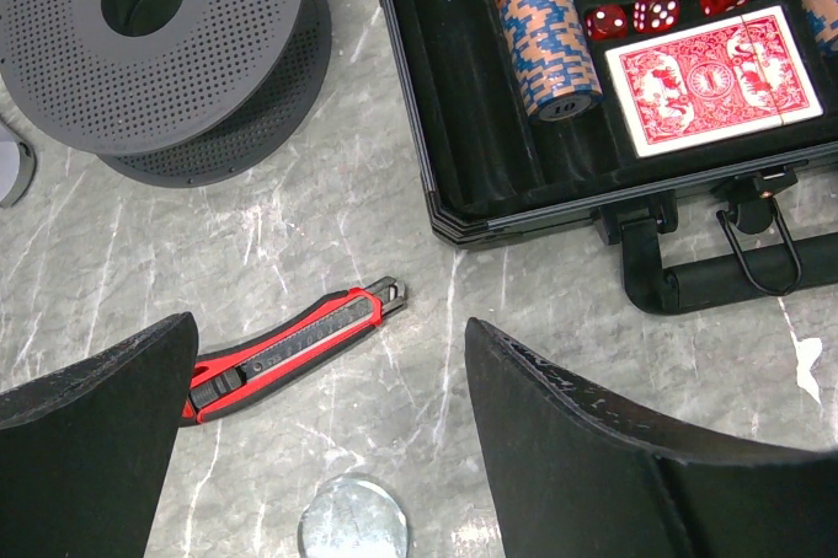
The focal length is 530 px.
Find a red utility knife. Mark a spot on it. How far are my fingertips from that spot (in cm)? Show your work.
Where the fingertips would meet: pixel (328, 328), depth ≈ 14.9 cm
Red utility knife: pixel (292, 343), depth ≈ 31.4 cm
Ahead = object depth - fingertip depth = 31.4 - 14.9 = 16.5 cm
Right of the fingertips ≈ -2.8 cm
Down from the fingertips ≈ 2.8 cm
Distance = √(ahead² + right² + down²) = √(16.5² + (-2.8)² + 2.8²) = 17.0 cm
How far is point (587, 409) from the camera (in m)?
0.083
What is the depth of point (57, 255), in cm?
37.0
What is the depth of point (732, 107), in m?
0.276
